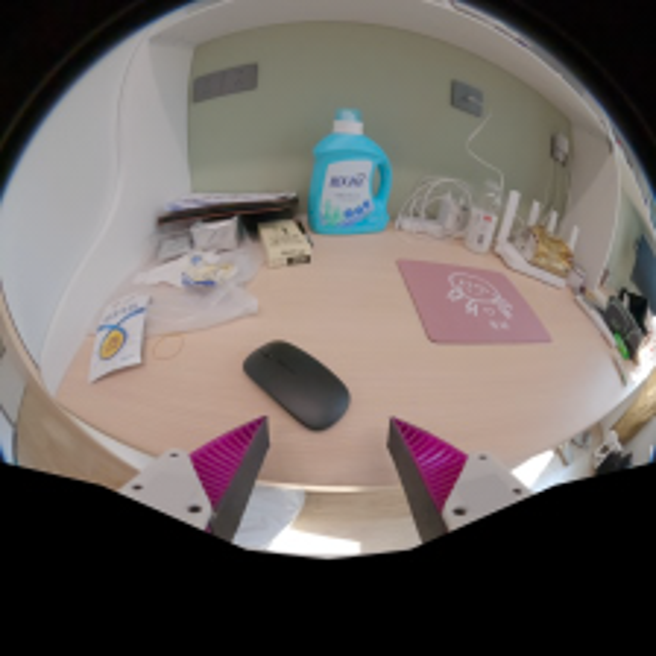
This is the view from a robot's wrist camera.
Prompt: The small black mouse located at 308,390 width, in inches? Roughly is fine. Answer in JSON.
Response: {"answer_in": 2}

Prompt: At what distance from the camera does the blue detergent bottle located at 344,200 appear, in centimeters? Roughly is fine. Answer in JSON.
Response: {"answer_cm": 46}

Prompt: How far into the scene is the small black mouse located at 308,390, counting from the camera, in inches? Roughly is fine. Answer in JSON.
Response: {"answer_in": 9}

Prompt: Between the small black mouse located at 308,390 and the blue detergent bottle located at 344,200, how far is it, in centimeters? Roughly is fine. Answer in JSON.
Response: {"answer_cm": 39}

